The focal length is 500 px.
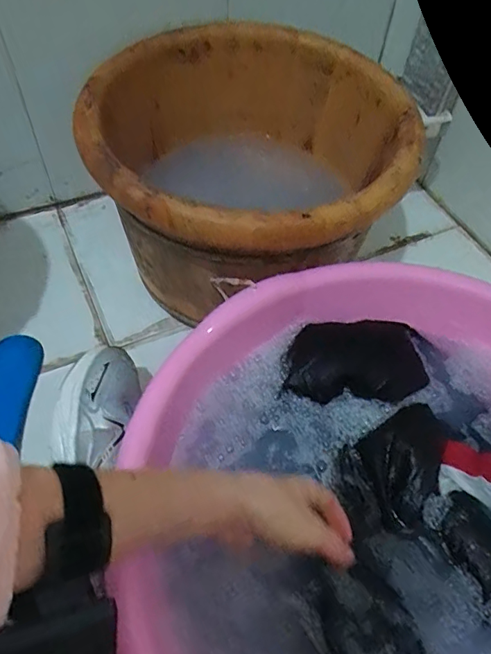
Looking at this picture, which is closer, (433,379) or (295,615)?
(295,615)

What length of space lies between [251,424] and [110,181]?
0.27 metres

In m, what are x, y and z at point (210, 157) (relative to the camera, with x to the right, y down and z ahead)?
(-0.059, -0.284, 0.836)

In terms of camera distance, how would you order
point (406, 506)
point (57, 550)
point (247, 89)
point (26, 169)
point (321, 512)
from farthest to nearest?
1. point (26, 169)
2. point (247, 89)
3. point (406, 506)
4. point (321, 512)
5. point (57, 550)

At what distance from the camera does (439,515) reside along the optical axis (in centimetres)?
42.8

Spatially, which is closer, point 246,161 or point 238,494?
point 238,494

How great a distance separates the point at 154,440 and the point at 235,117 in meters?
0.60

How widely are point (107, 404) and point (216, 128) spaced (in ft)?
1.75

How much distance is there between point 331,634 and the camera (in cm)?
37.4

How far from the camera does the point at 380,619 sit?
0.39 m

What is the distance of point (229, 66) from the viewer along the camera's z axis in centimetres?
75.2

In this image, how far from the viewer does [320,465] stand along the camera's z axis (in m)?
0.45

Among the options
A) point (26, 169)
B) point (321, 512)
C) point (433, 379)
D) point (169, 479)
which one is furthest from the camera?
point (26, 169)

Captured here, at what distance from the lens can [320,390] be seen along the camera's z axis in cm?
48.3

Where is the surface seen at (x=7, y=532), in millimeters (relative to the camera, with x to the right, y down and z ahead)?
(-106, 92, 223)

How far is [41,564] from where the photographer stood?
0.25 m

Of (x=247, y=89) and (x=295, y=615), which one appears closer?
(x=295, y=615)

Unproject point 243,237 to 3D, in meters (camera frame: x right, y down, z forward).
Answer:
(-0.002, -0.084, 0.469)

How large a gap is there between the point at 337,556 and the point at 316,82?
1.980ft

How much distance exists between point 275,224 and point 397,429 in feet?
0.72

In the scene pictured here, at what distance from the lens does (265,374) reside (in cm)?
49.6

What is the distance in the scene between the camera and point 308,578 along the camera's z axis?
39.3cm

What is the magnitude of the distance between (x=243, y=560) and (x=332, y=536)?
82mm
